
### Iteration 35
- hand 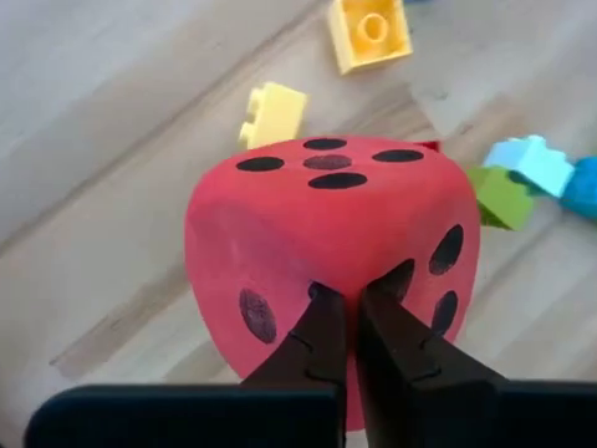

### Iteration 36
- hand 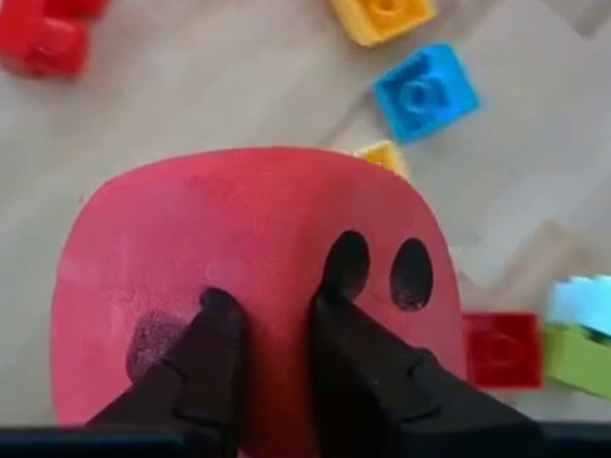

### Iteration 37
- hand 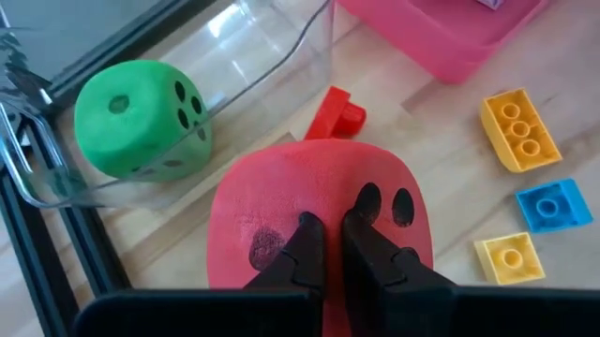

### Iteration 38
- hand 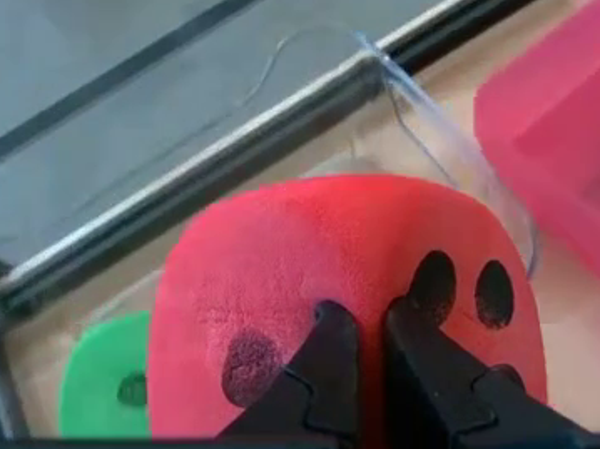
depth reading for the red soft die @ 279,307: 10.8 cm
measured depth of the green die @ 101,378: 24.5 cm
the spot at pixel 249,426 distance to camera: 6.0 cm
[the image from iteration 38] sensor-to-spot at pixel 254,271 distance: 11.3 cm
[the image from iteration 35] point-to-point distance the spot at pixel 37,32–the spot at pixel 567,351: 35.4 cm
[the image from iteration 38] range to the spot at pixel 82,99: 163.4 cm
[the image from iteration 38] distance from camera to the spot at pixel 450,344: 8.4 cm
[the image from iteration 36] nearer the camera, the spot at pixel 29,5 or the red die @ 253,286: the red die @ 253,286
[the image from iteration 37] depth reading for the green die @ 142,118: 21.6 cm
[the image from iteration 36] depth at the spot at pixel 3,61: 22.6 cm
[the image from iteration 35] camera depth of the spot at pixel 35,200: 19.3 cm
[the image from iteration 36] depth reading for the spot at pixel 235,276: 9.9 cm
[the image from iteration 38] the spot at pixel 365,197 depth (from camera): 10.8 cm
